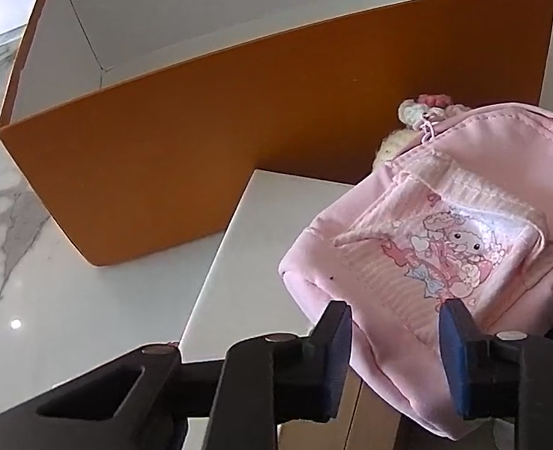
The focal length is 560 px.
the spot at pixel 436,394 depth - 0.150 m
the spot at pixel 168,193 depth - 0.301 m
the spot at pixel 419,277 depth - 0.172 m
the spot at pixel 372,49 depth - 0.255 m
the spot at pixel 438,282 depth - 0.169 m
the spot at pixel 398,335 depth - 0.162 m
